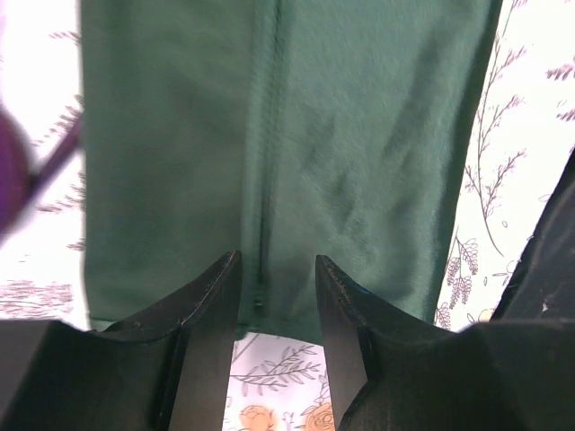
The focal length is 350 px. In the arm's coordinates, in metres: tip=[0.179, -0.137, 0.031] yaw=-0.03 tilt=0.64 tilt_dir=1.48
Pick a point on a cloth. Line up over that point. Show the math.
Cloth: at (524, 120)
Where the gripper would land: (276, 250)
Gap right in the picture ~ 0.111 m
Gap up in the picture ~ 0.059 m
Picture right, in the arm's axes = (cos(yaw), sin(yaw)) = (cos(-0.03), sin(-0.03)) = (1.000, -0.030)
Picture up, in the arm's axes = (-sin(yaw), cos(yaw)) = (0.030, 1.000)
Move = gap right * picture right + gap up * picture up = 0.111 * (1.000, -0.030) + 0.059 * (0.030, 1.000) = (0.113, 0.056) m
New position = tip + move = (0.179, -0.137) + (0.113, 0.056) = (0.292, -0.081) m
Distance to move = sqrt(0.113**2 + 0.056**2) = 0.126 m
Lined up before the move (within 0.02 m)? 0.126 >= 0.02, so no
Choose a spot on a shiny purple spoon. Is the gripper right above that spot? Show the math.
Shiny purple spoon: at (21, 184)
Where the gripper would land: (276, 250)
Gap right in the picture ~ -0.105 m
Gap up in the picture ~ 0.032 m
Picture right, in the arm's axes = (cos(yaw), sin(yaw)) = (cos(-0.03), sin(-0.03)) = (1.000, -0.030)
Picture up, in the arm's axes = (-sin(yaw), cos(yaw)) = (0.030, 1.000)
Move = gap right * picture right + gap up * picture up = -0.105 * (1.000, -0.030) + 0.032 * (0.030, 1.000) = (-0.104, 0.035) m
New position = tip + move = (0.179, -0.137) + (-0.104, 0.035) = (0.075, -0.102) m
Distance to move = sqrt((-0.104)**2 + 0.035**2) = 0.110 m
Lined up (within 0.02 m)? 0.110 >= 0.02, so no
